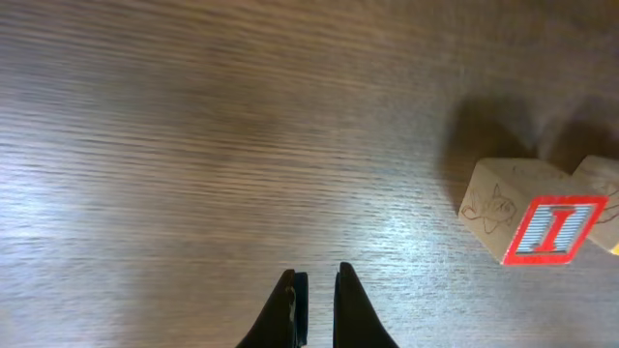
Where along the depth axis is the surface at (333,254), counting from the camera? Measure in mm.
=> 141 mm.
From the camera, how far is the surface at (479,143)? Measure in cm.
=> 12.4 cm.
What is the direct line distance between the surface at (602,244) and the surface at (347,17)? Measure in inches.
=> 5.1 in.
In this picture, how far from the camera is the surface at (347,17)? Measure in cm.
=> 9.7 cm.
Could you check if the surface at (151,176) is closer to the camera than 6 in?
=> Yes.
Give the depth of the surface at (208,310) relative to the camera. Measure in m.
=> 0.147 m.
